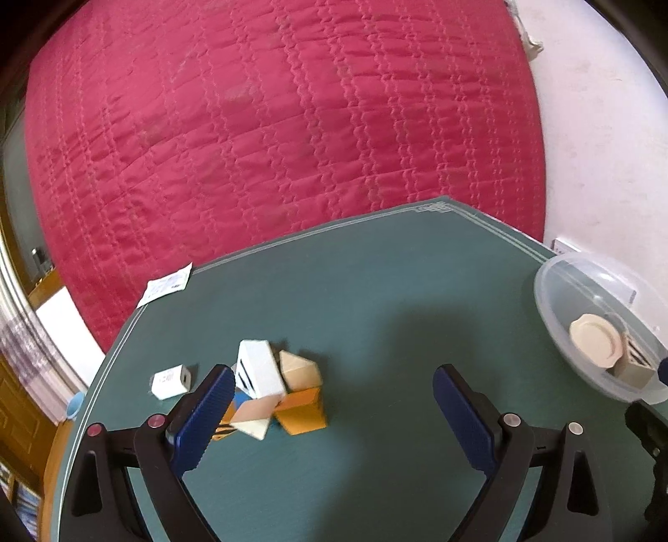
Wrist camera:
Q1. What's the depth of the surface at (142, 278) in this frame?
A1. 56.0 centimeters

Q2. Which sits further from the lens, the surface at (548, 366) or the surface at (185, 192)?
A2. The surface at (185, 192)

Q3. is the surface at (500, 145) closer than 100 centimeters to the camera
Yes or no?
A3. Yes

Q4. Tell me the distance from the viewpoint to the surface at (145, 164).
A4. 43.8 centimeters

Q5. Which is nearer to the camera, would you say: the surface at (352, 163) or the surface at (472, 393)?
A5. The surface at (472, 393)

